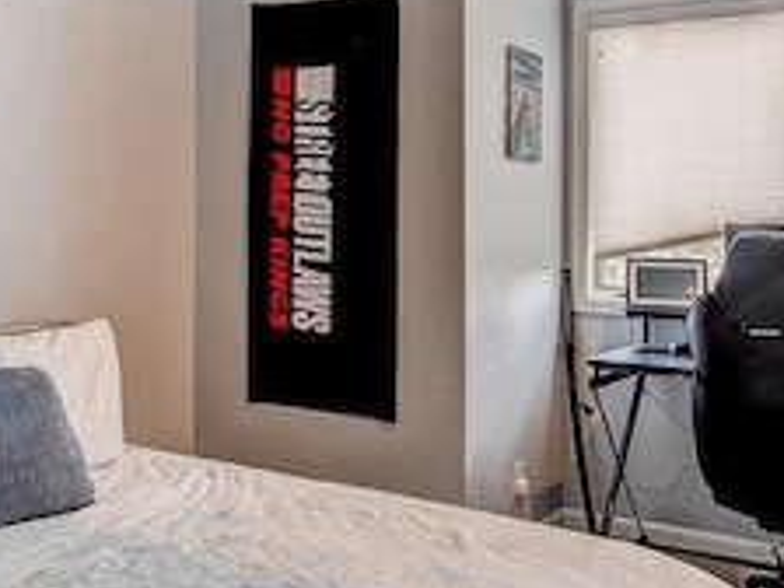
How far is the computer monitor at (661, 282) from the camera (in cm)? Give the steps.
Edges: (625, 285), (707, 285)
Real size ~ 30.8 cm
Size in pixels = 707 - 625 = 82 px
Focal length ~ 1050 px
Distance from the camera = focal length * real size / size in pixels = 1050 * 30.8 / 82 = 394.4 cm
